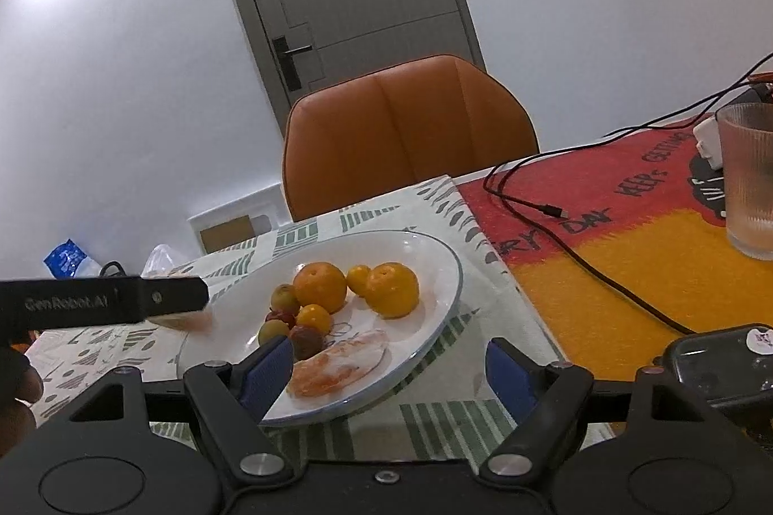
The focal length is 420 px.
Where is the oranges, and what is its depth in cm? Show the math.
Position in the image: (391, 290)
Edges: (371, 269), (412, 310)
Apparent span = √((412 − 371)² + (310 − 269)²) = 58 px
Physical span ≈ 4.0 cm
Distance = focal length × physical span ÷ apparent span = 420 × 4.0 ÷ 58 = 29.0 cm
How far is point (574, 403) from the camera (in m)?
0.074
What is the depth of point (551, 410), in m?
0.072
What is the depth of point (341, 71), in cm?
158.2
